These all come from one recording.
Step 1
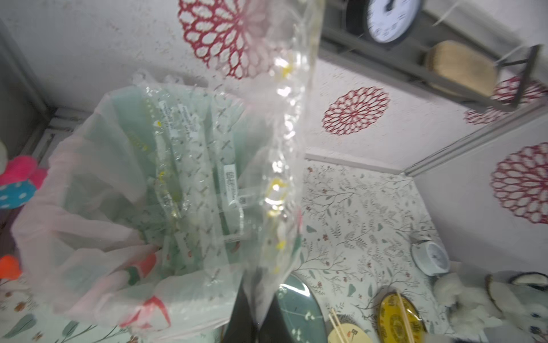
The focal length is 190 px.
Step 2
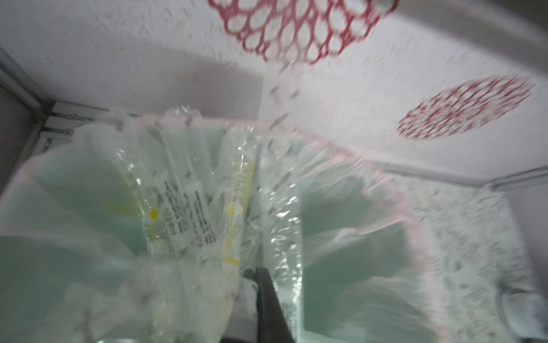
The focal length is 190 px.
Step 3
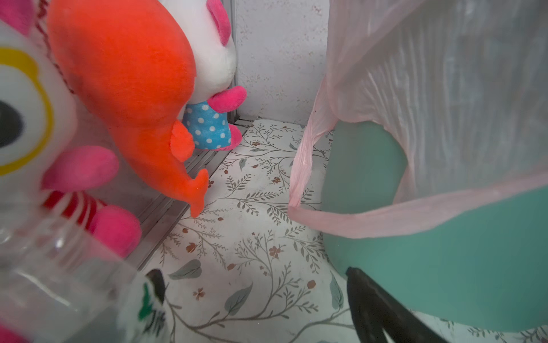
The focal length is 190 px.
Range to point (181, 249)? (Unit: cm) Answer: 22.2 centimeters
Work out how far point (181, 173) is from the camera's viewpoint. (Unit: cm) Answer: 22.0 centimeters
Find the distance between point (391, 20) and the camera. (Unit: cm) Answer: 7.3 centimeters
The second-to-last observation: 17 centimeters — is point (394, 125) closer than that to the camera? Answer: No
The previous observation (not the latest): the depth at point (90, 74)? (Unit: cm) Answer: 28.3 centimeters
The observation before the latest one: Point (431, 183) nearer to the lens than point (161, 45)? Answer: No
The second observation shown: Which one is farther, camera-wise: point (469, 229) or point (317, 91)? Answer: Point (469, 229)
